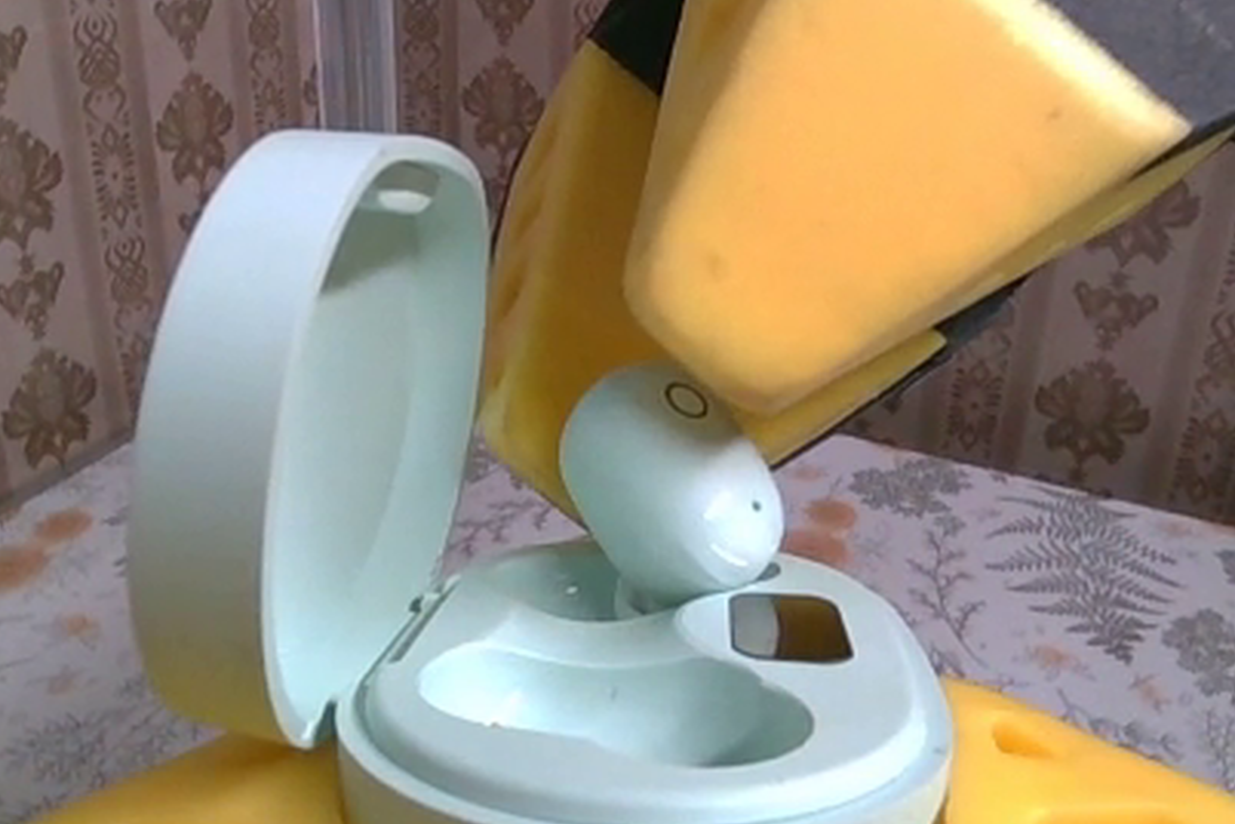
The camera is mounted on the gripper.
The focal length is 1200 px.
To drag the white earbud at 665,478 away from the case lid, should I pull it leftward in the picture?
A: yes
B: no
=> B
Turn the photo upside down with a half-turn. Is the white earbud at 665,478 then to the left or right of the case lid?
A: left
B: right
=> A
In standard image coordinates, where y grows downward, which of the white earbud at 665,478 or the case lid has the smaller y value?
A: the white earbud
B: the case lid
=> B
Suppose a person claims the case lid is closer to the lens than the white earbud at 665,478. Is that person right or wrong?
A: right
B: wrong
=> A
